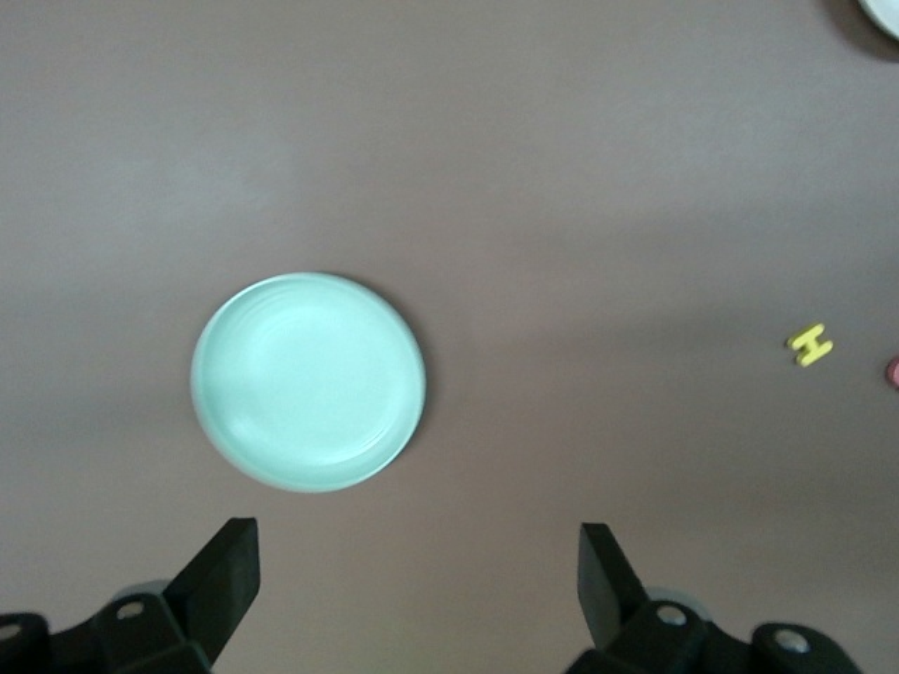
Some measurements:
Relative to the end effector, the plate near column 306, row 371 falls on the left.
Moving straight along its axis, the tool tip reaches the level of the plate near column 306, row 371 after 33 cm.
